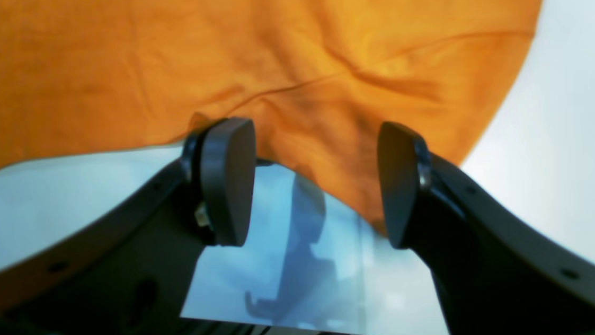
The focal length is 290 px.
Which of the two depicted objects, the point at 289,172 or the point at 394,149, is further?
the point at 289,172

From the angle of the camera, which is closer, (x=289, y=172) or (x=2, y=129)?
(x=289, y=172)

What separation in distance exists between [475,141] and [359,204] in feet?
0.235

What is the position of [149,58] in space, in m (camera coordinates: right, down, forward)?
(-0.103, -0.076, 0.209)

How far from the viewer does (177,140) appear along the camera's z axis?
21.0 centimetres

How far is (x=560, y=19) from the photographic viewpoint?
13.7 centimetres

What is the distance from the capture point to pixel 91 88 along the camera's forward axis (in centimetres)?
22.6

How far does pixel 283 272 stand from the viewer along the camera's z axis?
0.194 metres

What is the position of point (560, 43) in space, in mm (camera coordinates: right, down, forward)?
(134, -63, 138)

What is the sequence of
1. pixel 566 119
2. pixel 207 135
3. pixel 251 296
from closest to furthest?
pixel 207 135 → pixel 566 119 → pixel 251 296

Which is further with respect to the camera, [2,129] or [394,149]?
[2,129]

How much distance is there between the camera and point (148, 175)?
222 mm

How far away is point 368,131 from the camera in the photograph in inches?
6.49

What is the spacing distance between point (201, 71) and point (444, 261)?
18.2 cm

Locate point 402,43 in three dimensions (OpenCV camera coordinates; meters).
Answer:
(0.057, -0.066, 0.153)

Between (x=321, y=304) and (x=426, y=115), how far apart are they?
13.3 cm

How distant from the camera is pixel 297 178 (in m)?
0.186

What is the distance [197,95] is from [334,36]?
0.098 meters

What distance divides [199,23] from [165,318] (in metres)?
0.181

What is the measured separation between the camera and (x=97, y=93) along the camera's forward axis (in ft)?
0.739

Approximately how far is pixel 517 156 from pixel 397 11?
101mm

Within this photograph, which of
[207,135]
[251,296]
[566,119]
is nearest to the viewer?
[207,135]

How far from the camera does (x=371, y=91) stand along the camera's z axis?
6.37 inches
